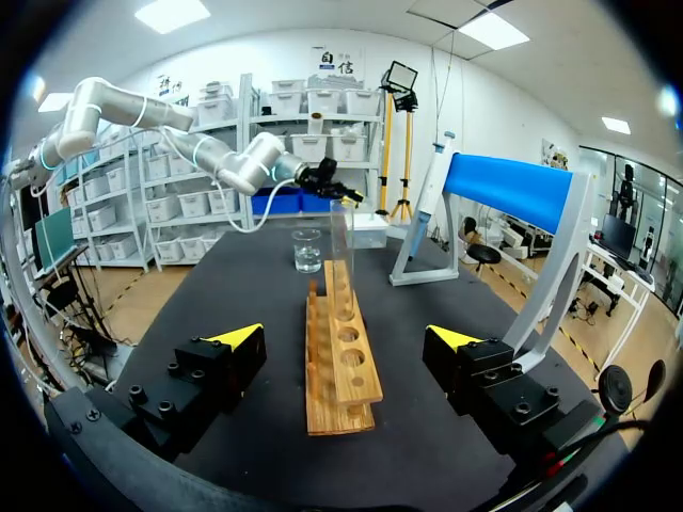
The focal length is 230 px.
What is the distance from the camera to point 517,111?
2.227 metres

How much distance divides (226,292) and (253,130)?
6.116 ft

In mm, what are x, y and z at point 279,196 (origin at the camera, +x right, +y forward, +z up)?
(-551, 1761, 437)

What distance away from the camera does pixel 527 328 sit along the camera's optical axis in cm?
15.1

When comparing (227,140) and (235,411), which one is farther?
(227,140)

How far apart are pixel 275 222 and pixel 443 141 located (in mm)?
2150

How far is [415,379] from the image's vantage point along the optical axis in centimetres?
24.3

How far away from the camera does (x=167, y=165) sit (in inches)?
60.53

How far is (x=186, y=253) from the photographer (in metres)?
1.841

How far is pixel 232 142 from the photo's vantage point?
1.907m

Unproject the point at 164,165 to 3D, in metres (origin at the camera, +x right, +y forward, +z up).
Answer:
(-1.731, 1.517, 0.803)

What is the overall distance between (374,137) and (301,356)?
216.3cm

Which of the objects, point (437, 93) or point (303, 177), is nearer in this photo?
point (303, 177)

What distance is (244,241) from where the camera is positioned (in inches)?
26.27

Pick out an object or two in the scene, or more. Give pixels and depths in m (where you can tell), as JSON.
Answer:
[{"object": "wooden rack", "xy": [343, 357], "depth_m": 0.184}, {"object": "clear test tube", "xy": [343, 240]}, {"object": "pipette", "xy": [428, 208], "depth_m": 0.345}]

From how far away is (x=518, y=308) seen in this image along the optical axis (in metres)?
1.455

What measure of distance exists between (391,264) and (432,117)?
2458 millimetres

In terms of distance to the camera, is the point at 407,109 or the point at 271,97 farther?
the point at 407,109
